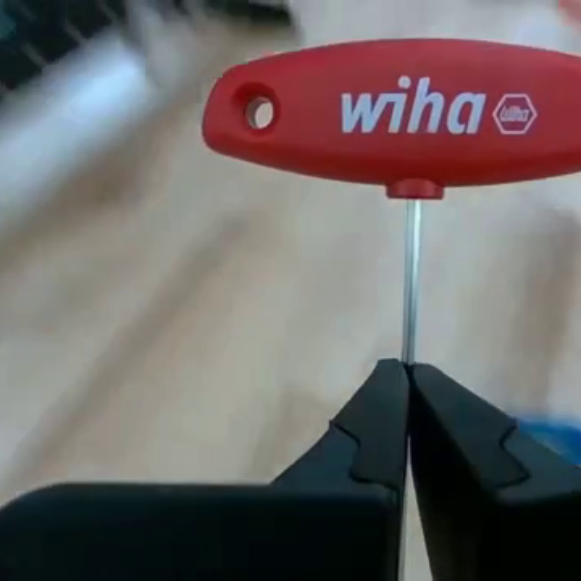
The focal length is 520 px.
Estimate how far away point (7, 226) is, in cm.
21.9
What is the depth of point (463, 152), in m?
0.09
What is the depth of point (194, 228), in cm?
22.4
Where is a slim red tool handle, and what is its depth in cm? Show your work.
Location: (418, 115)
Endpoints: (425, 39), (425, 197)
Span in pixels = 197 − 39 = 158 px
True span ≈ 2.6 cm
Distance from the camera = focal length × true span ÷ span in pixels = 520 × 2.6 ÷ 158 = 8.6 cm
